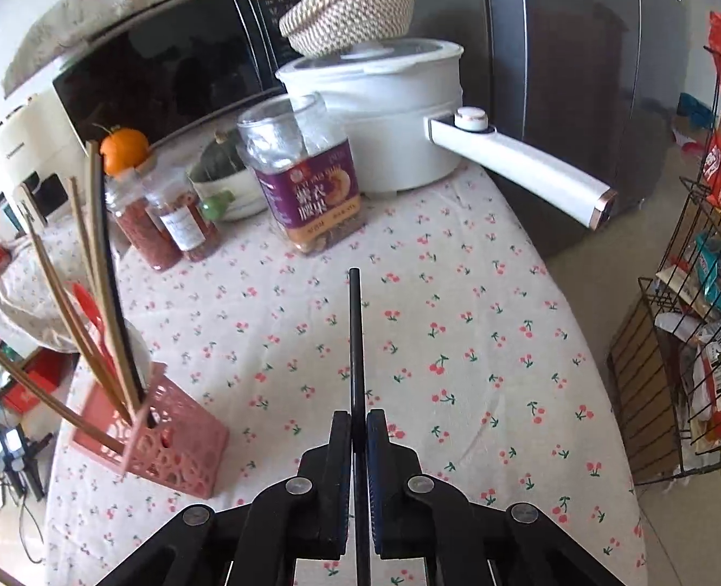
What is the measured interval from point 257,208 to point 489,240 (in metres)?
0.293

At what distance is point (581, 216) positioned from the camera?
229 millimetres

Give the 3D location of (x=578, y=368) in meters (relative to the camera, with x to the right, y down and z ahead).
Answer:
(0.176, 0.056, 0.223)

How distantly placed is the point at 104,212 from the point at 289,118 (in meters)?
0.201

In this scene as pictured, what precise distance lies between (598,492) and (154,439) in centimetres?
30.0

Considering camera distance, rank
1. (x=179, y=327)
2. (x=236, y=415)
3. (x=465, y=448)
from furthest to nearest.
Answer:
(x=179, y=327)
(x=236, y=415)
(x=465, y=448)

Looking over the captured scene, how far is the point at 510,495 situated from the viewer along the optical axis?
0.175 m

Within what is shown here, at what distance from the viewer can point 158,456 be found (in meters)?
0.163

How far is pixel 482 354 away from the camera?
0.253 meters

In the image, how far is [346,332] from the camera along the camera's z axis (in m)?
0.293

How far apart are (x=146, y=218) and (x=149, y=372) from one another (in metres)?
0.273

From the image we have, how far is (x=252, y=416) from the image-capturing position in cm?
25.2

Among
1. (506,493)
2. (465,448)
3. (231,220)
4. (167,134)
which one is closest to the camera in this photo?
(506,493)

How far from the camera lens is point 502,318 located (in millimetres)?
273

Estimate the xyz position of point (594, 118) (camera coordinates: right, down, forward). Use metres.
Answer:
(0.431, -0.345, 0.448)

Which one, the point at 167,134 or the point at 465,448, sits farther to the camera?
the point at 167,134

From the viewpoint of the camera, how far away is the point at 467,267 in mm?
318

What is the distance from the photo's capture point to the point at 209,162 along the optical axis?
40.2cm

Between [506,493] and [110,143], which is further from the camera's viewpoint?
[110,143]

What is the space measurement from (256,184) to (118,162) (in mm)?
228

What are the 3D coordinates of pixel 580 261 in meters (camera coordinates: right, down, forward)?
(0.530, -0.094, 0.680)

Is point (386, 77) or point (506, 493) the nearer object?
point (506, 493)

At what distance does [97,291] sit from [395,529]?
15.3cm
